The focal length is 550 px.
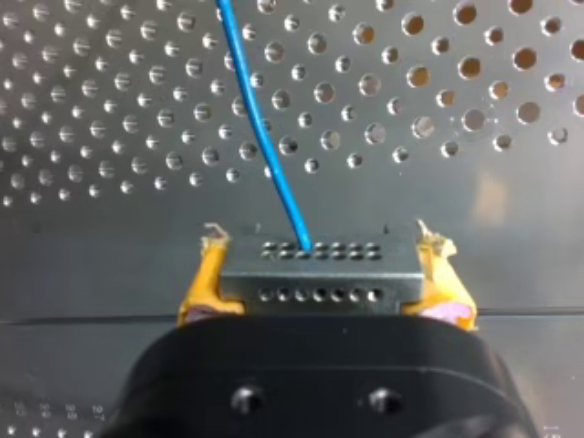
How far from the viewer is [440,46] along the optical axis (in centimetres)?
23.5

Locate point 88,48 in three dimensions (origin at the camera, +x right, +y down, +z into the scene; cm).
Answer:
(-10.0, -8.4, 28.2)

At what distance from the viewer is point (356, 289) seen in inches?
4.32

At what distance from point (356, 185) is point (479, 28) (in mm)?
85

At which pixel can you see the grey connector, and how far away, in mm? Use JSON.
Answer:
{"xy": [316, 269], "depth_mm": 111}

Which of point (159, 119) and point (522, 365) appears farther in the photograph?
point (159, 119)

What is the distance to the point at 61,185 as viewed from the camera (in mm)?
304

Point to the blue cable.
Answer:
(263, 137)

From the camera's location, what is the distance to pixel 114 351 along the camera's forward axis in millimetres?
318

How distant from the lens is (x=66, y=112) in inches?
11.52

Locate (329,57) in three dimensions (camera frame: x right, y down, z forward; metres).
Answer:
(0.017, -0.074, 0.252)

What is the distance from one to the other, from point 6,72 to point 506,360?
29.0 centimetres

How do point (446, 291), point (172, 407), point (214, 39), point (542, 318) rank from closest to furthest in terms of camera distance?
point (172, 407) → point (446, 291) → point (542, 318) → point (214, 39)

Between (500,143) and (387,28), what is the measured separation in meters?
0.070

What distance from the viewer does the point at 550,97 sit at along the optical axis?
0.221 m

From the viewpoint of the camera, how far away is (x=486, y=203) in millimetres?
238

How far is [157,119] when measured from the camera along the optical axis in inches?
11.14

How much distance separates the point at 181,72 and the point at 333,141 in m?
0.083

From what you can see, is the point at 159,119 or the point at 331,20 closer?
the point at 331,20
